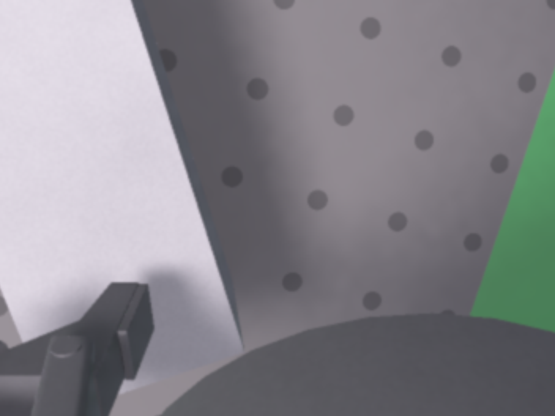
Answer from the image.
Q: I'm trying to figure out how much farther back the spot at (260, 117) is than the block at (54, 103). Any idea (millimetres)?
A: 55 millimeters
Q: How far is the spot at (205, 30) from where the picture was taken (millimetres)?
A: 178 millimeters
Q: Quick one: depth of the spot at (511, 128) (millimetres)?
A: 194 millimeters
